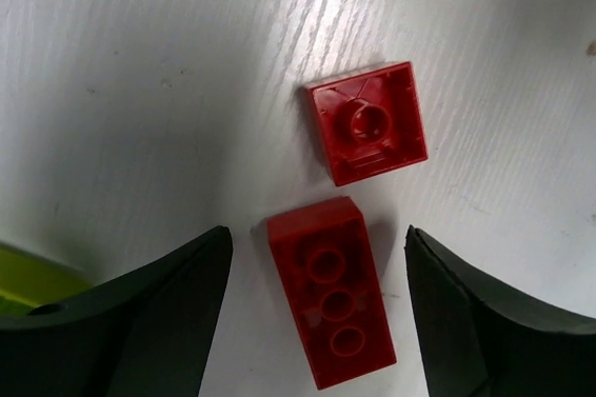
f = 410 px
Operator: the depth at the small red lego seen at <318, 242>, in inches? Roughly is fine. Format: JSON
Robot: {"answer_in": 5}
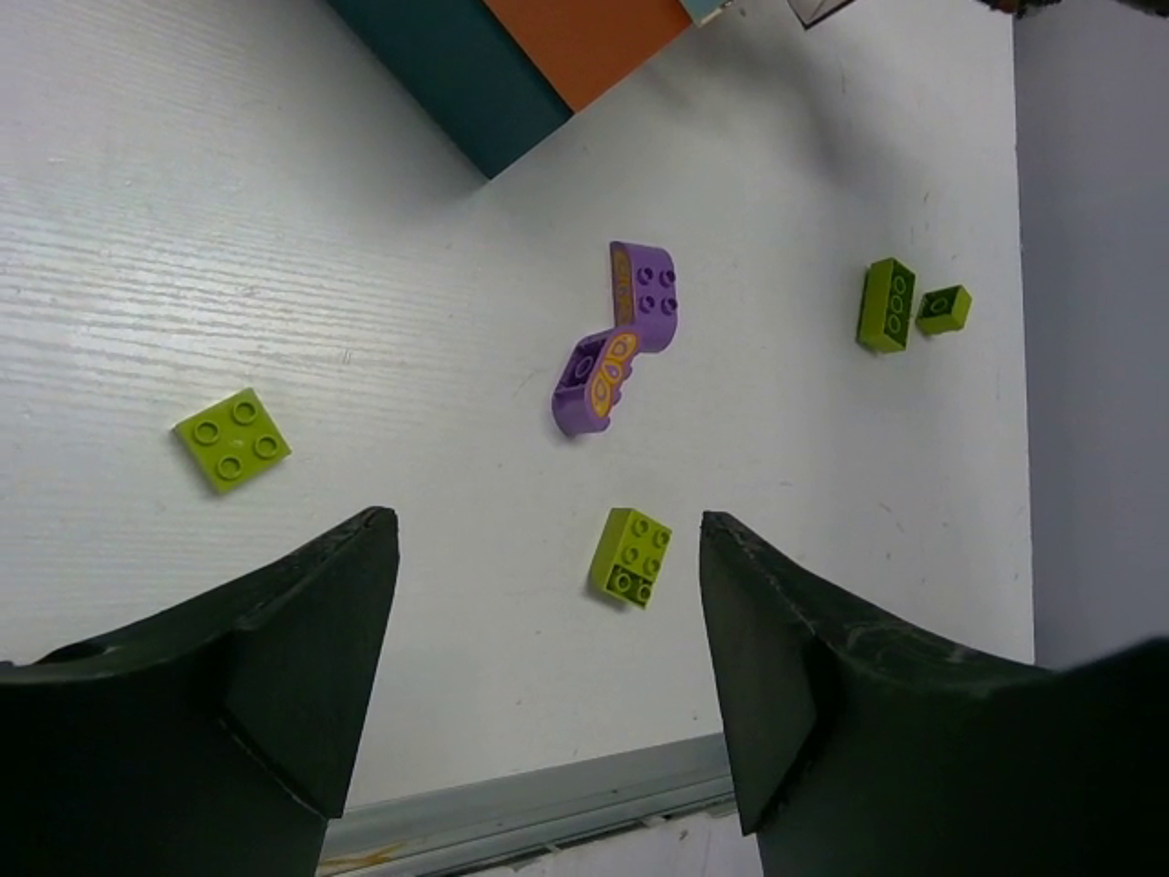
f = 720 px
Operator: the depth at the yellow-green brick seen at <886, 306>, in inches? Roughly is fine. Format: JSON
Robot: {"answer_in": 21}
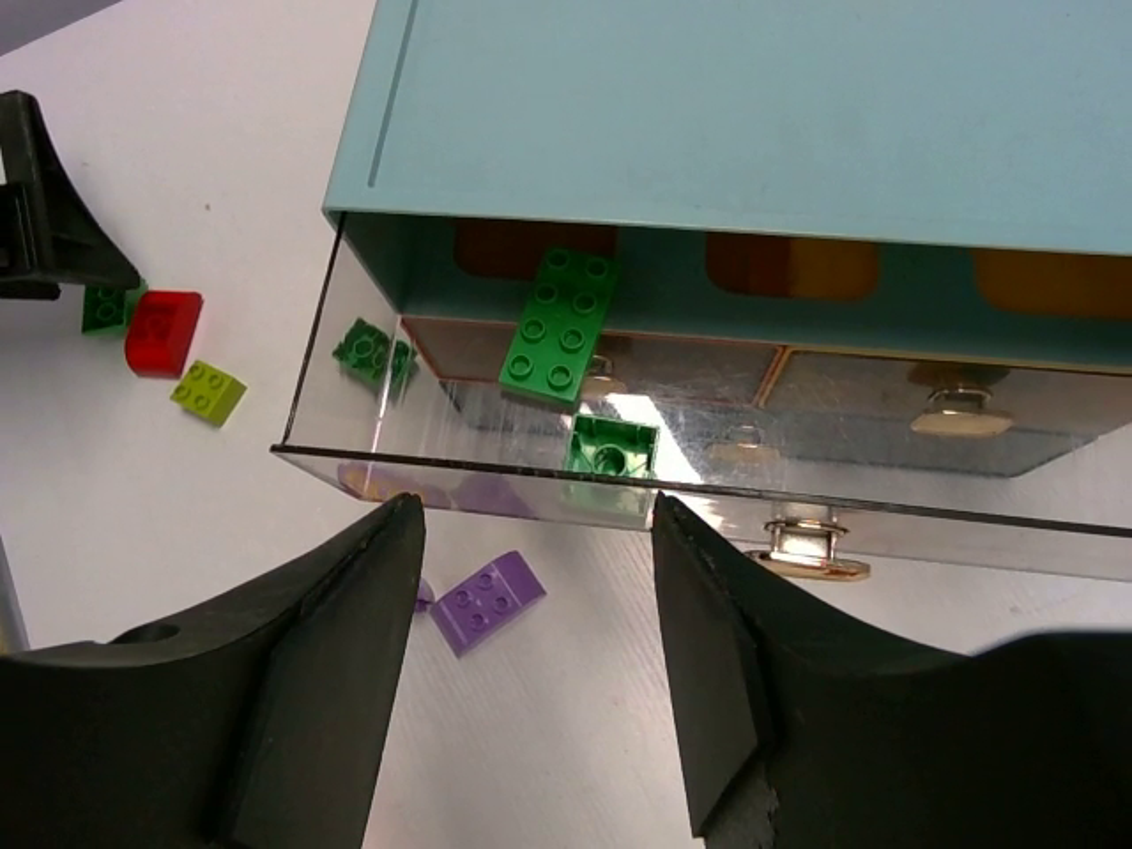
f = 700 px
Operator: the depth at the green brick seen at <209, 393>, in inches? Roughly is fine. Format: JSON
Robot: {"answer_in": 18}
